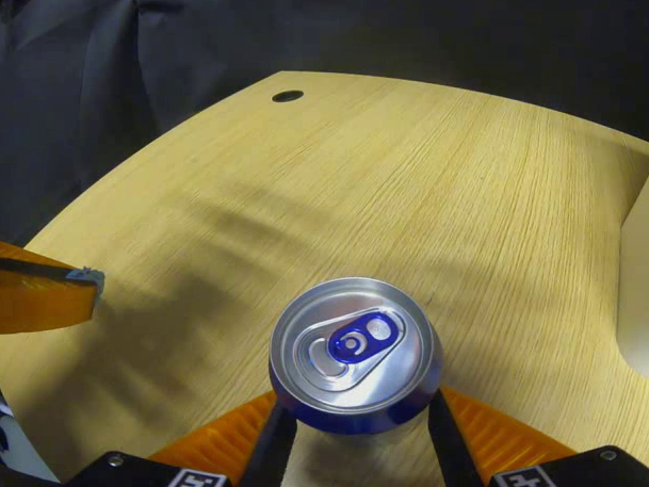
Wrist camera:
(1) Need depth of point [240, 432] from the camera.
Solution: Approx. 10.4 centimetres.
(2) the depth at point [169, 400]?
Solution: Approx. 18.6 centimetres.
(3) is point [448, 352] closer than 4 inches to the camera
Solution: No.
